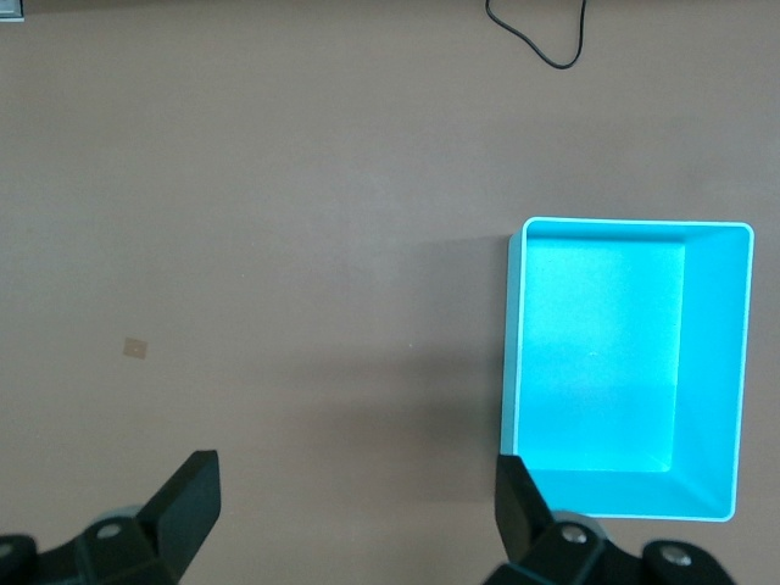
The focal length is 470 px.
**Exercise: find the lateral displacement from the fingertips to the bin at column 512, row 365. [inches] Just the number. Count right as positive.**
5.9

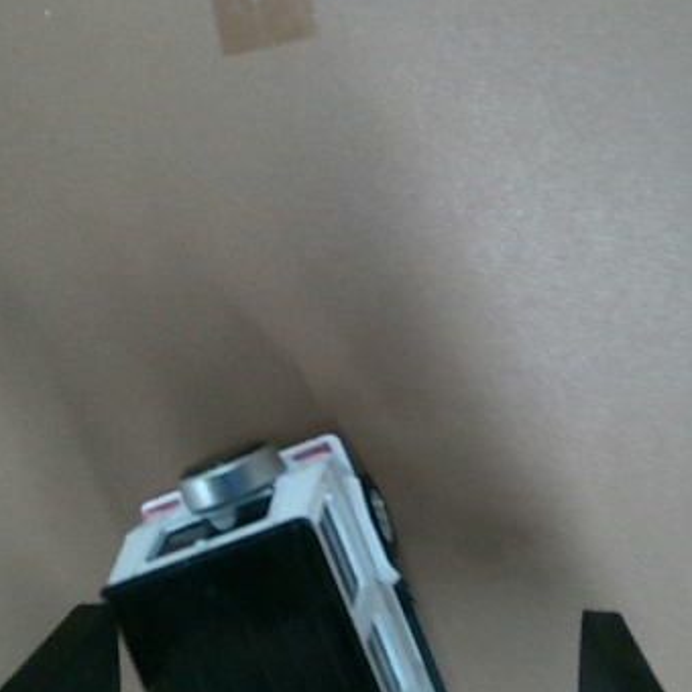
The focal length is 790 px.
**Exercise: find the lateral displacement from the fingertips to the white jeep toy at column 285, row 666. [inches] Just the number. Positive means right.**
-0.4

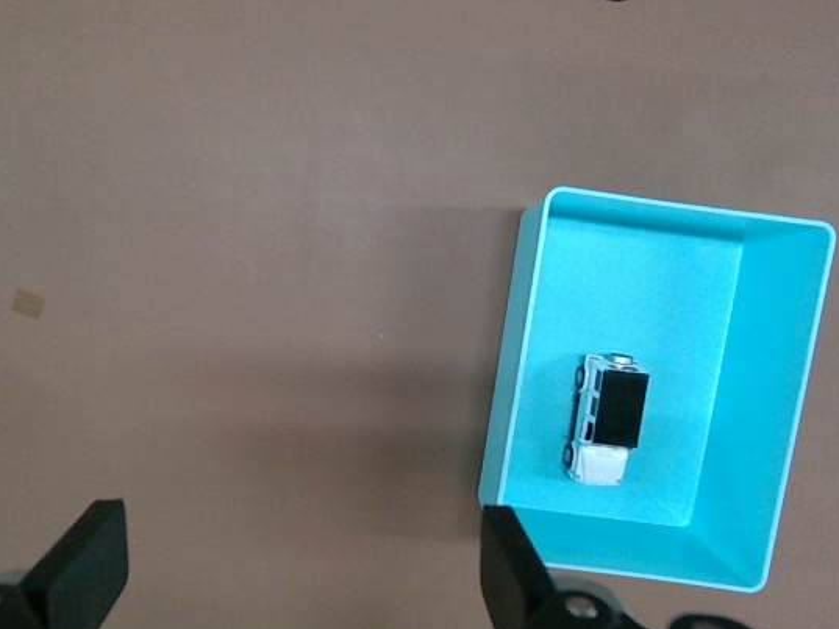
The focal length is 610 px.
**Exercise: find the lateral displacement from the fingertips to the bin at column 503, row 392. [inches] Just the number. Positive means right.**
6.1

